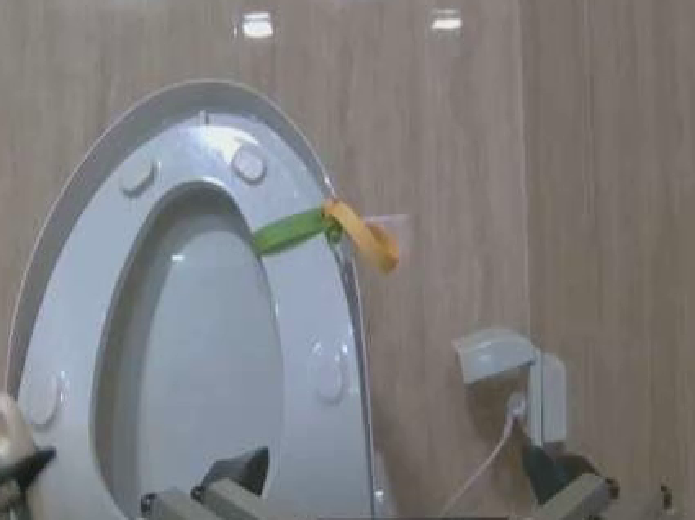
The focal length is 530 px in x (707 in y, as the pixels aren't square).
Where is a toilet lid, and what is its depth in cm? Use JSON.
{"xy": [170, 350], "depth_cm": 62.3}
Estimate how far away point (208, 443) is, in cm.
61.6
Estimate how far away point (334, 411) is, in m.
0.547
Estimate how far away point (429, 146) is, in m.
0.922
